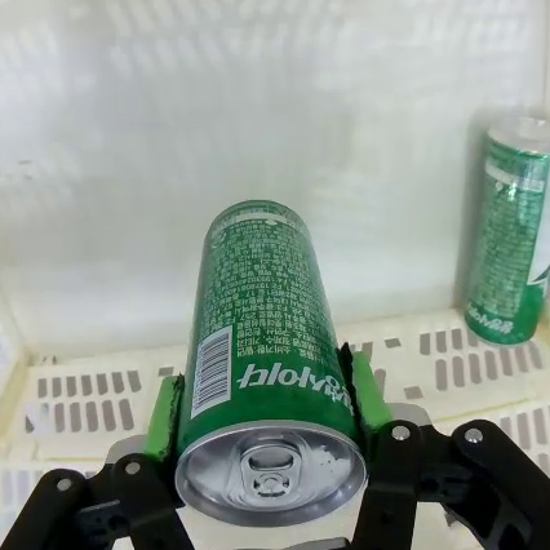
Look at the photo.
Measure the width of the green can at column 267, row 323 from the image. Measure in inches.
Probably around 1.8 in.
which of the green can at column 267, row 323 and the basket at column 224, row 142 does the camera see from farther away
My answer is the basket.
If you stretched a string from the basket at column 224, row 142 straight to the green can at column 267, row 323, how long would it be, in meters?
The distance is about 0.137 m.
